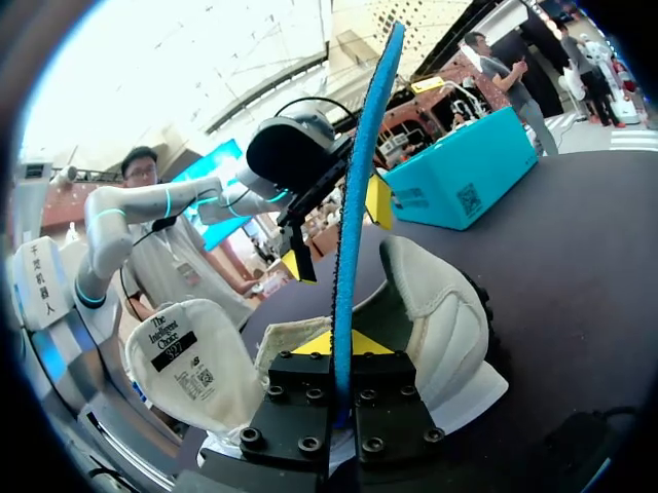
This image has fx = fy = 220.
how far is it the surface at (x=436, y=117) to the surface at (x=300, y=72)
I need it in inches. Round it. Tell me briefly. Taking depth into account, the surface at (x=436, y=117) and the surface at (x=300, y=72) are 158 in apart.
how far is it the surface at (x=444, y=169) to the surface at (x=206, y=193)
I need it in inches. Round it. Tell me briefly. Taking depth into account, the surface at (x=444, y=169) and the surface at (x=206, y=193) are 26 in apart.
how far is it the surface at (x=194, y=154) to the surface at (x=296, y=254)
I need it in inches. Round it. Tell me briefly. Taking depth into account, the surface at (x=194, y=154) and the surface at (x=296, y=254) are 234 in apart.
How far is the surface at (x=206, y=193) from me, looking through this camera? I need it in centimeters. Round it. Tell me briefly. The surface at (x=206, y=193) is at a depth of 56 cm.
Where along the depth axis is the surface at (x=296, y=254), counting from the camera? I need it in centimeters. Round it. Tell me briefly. The range from the camera to the surface at (x=296, y=254) is 21 cm.
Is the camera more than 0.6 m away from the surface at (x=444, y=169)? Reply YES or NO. NO
